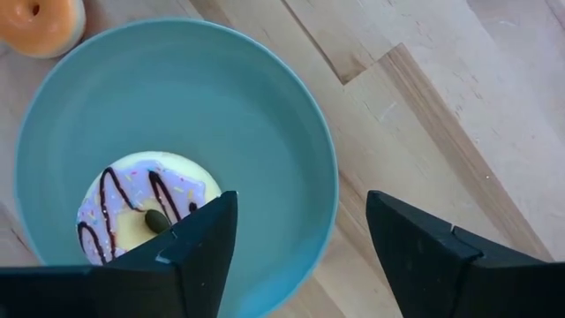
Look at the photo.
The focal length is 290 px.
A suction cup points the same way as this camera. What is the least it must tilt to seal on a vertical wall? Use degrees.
around 84 deg
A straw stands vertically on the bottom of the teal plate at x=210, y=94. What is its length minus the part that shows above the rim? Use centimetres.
around 1.7 centimetres
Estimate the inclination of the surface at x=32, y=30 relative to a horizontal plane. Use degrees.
around 3 deg
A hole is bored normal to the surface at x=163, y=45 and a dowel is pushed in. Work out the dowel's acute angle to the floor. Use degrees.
around 50 deg
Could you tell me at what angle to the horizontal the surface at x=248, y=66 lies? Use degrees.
around 33 deg
